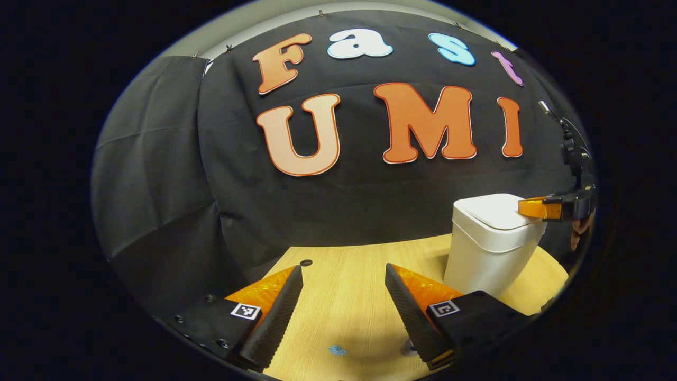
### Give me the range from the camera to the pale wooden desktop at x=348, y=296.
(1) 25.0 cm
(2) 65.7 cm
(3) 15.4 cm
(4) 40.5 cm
4

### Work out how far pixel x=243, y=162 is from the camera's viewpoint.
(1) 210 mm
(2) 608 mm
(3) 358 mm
2

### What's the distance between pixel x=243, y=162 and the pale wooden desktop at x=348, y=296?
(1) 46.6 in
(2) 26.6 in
2

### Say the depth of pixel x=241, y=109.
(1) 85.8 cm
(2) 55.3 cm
2

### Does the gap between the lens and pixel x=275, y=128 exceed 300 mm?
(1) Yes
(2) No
1

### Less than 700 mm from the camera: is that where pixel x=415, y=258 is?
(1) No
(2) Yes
2

